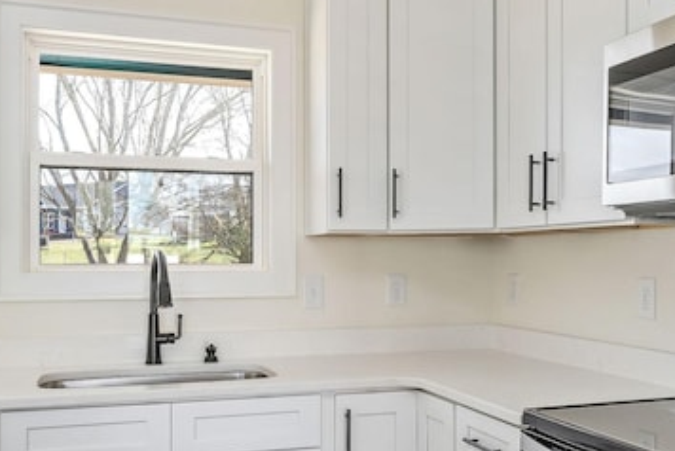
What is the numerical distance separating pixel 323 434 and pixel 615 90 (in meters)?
1.30

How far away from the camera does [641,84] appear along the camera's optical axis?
1.81 metres

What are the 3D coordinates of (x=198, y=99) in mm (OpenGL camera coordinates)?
(-530, 480, -3040)

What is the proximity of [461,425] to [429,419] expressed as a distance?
0.73ft

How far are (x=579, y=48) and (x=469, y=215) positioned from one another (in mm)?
704

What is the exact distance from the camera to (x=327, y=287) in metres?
3.04

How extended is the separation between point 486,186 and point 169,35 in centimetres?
127

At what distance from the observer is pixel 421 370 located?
8.43ft

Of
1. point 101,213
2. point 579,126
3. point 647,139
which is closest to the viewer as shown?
point 647,139

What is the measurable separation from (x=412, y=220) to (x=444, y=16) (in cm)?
72

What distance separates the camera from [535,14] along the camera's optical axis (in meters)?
2.42

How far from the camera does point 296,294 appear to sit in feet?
9.86

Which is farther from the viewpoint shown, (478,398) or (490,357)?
(490,357)

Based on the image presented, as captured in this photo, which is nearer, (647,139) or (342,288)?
(647,139)

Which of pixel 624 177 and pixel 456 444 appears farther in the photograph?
pixel 456 444

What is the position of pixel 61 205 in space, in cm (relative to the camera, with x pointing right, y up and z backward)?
(-99, 7, -286)

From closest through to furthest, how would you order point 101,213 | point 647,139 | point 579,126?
point 647,139 → point 579,126 → point 101,213

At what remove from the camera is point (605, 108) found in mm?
1929

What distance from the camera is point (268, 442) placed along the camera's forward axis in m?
2.34

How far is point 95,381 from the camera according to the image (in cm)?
265

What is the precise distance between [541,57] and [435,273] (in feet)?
3.57

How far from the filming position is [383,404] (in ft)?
7.97

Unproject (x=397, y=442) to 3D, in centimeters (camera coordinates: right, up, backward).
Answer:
(19, -68, -244)
